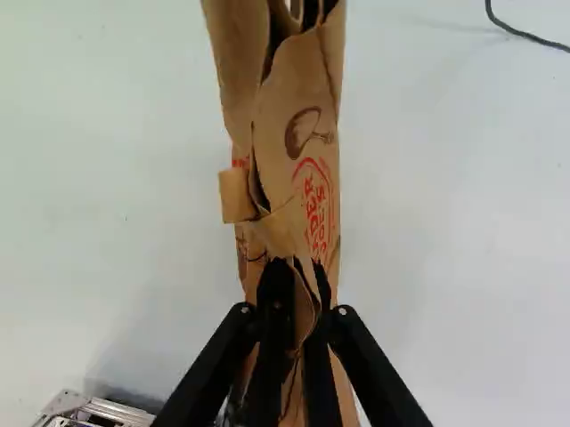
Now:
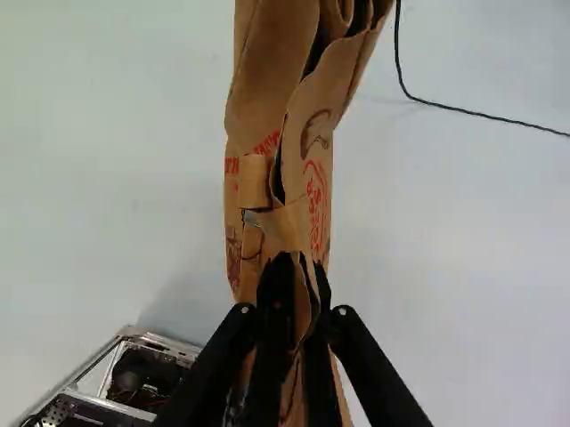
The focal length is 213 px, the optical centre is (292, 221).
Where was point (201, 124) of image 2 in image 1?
[135, 78]
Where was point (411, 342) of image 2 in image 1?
[460, 387]
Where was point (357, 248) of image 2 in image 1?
[394, 269]
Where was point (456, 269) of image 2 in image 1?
[533, 291]
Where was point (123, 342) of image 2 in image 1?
[57, 419]
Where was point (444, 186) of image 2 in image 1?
[531, 168]
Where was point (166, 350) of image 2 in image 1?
[117, 424]
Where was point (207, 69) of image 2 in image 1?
out of view
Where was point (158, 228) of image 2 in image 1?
[88, 252]
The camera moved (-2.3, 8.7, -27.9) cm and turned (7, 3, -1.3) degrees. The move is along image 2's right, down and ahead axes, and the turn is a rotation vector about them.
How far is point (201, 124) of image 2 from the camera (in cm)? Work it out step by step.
Same point in image 1: (135, 78)
Lens distortion: small
Corrected for the turn = (135, 78) rotated by (-7, -3, 1.3) degrees = (132, 105)
Parallax in x = 132 - 201 = -69 px
Pixels from centre = 132 - 292 = -160 px
Depth = (focal length × move right - pixels from centre × move ahead) / parallax = (213 × (-2.3) - (-160) × (-27.9)) / (-69) = (-489.9 - 4464) / (-69) = -4953.9 / (-69) = 71.8 cm
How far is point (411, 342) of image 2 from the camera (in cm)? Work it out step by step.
Same point in image 1: (460, 387)
Lens distortion: too large to triangulate
Depth ≈ 84.0 cm
